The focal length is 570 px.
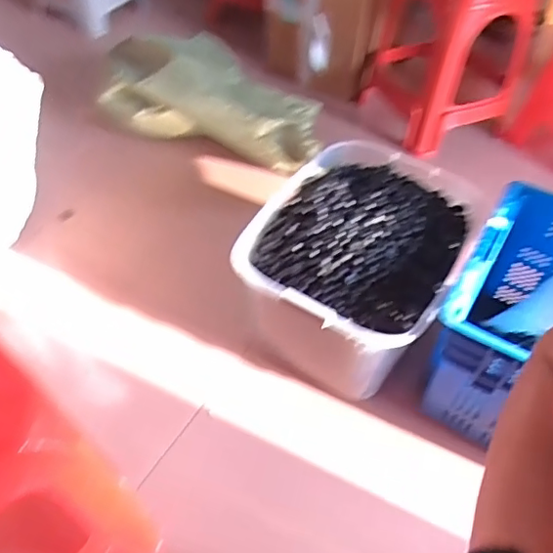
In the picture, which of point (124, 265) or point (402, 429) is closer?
point (402, 429)

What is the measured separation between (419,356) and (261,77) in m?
1.315

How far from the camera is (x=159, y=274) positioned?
4.659ft

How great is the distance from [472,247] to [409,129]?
72.9 cm

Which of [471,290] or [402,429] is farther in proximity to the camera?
[402,429]

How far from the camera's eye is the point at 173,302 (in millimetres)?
1415

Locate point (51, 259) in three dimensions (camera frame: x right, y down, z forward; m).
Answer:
(-0.538, -0.041, 1.354)

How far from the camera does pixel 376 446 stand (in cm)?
108.1

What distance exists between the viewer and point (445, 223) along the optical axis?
110.3cm

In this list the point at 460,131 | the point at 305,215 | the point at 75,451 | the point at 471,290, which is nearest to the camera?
the point at 75,451

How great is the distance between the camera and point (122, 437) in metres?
1.102

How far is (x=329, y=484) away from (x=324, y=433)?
0.123m

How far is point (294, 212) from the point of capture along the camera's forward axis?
1084 mm

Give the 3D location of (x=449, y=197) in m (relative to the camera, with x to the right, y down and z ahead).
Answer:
(0.362, -0.164, 1.201)

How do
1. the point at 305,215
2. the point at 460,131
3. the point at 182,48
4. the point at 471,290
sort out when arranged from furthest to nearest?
the point at 460,131, the point at 182,48, the point at 305,215, the point at 471,290

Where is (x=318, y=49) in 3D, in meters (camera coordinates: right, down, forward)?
(0.121, -0.660, 1.679)

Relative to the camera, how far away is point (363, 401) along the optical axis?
109.6 centimetres

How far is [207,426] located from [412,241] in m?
0.498

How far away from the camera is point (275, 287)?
0.968 m

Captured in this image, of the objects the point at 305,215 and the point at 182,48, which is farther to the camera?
the point at 182,48

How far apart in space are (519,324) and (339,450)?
0.418 m

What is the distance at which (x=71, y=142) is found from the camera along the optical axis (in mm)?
1355

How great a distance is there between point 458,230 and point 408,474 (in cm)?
47.5
